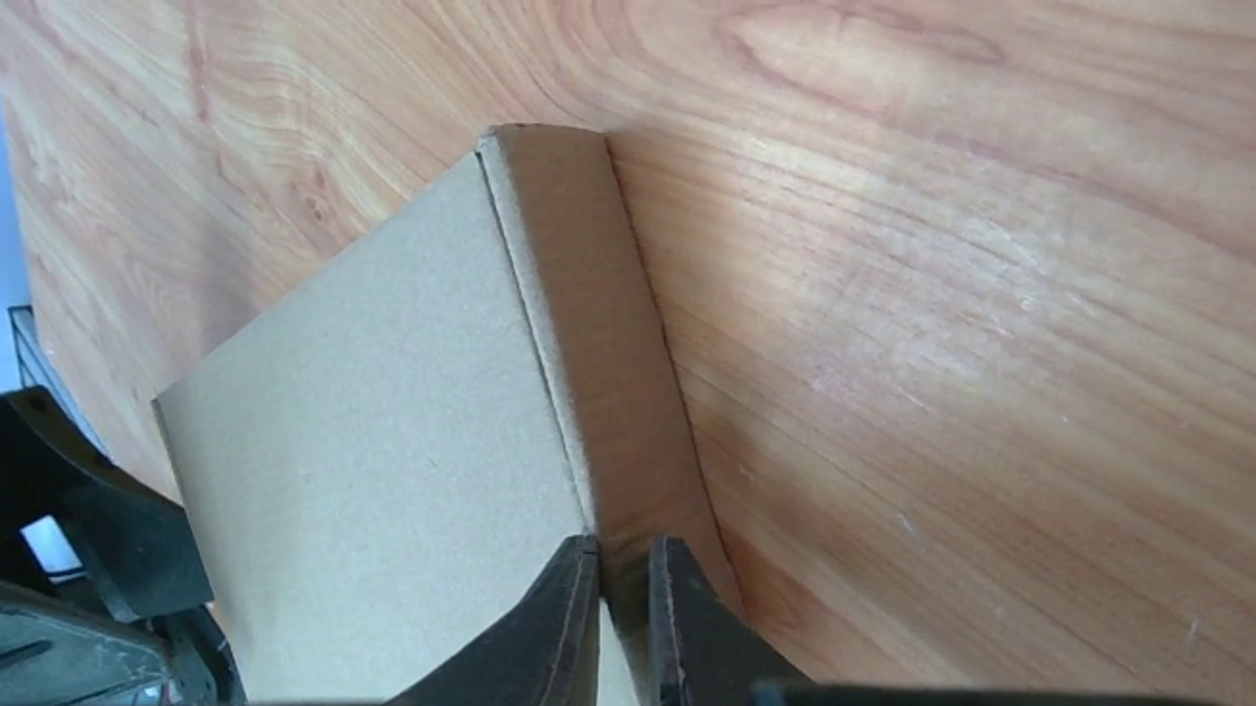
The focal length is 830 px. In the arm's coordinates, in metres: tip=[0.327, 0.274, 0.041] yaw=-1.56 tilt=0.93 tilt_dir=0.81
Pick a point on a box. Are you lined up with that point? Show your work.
Box: at (376, 503)
Spot straight below the gripper: (689, 517)
Error right in the image ≈ -0.073 m
Error up in the image ≈ -0.006 m
Image right, in the arm's axes = (cos(yaw), sin(yaw)) = (cos(-1.56), sin(-1.56)) = (0.011, -1.000)
Image up, in the arm's axes = (-sin(yaw), cos(yaw)) = (1.000, 0.011)
Move = error right × image right + error up × image up = -0.073 × (0.011, -1.000) + (-0.006) × (1.000, 0.011) = (-0.007, 0.073) m
Target = tip + move = (0.327, 0.274) + (-0.007, 0.073) = (0.320, 0.347) m
Distance to move = √((-0.007)² + 0.073²) = 0.073 m
Lined up (within 0.02 m)? 0.073 ≥ 0.02, so no
